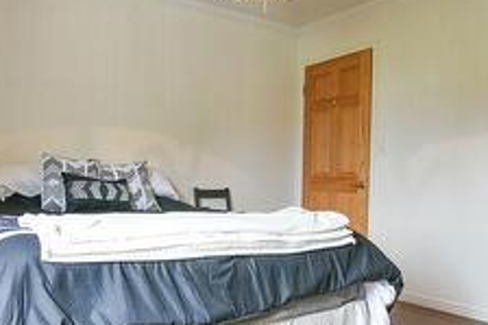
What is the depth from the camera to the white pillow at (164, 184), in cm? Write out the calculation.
Opposite edges: (149, 165), (180, 199)
Real size across the line of sight ≈ 34.5 cm
Size in pixels = √((180 − 149)² + (199 − 165)²) = 46 px
Focal length ≈ 480 px
Depth = focal length × real size / size in pixels = 480 × 34.5 / 46 = 360.0 cm
